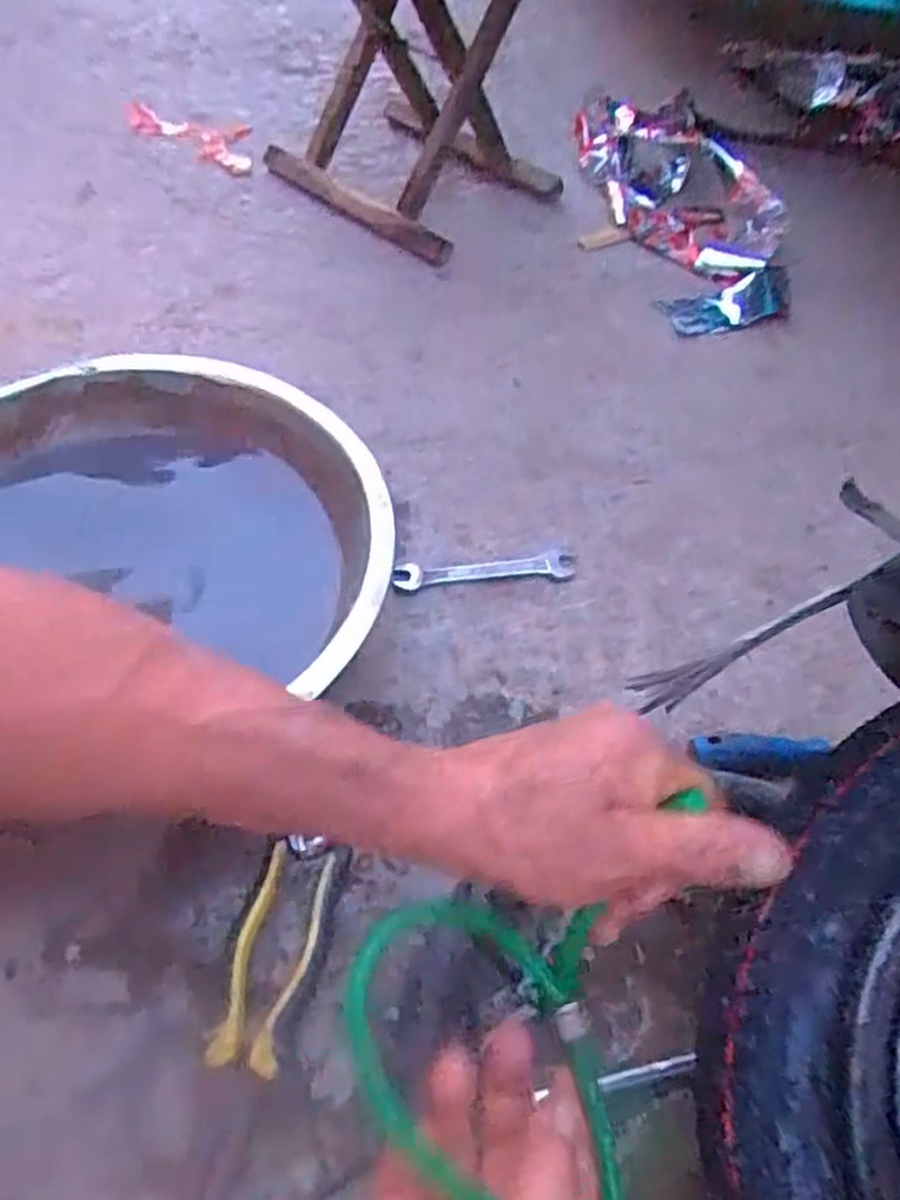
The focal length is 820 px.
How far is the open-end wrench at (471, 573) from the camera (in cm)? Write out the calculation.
Edges: (390, 580), (575, 564)
Physical size parallel to the image plane: about 15.1 cm
Apparent size = sqrt((575 - 390)^2 + (580 - 564)^2) = 186 px
Depth = focal length * physical size / apparent size = 820 * 15.1 / 186 = 66.6 cm
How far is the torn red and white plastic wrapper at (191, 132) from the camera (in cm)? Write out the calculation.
Edges: (135, 131), (249, 157)
Physical size parallel to the image plane: about 14.6 cm
Apparent size = sqrt((249 - 135)^2 + (157 - 131)^2) = 117 px
Depth = focal length * physical size / apparent size = 820 * 14.6 / 117 = 102.3 cm
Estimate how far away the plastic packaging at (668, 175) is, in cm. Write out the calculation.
Edges: (595, 97), (751, 273)
Physical size parallel to the image plane: about 28.4 cm
Apparent size = sqrt((751 - 595)^2 + (273 - 97)^2) = 235 px
Depth = focal length * physical size / apparent size = 820 * 28.4 / 235 = 99.1 cm
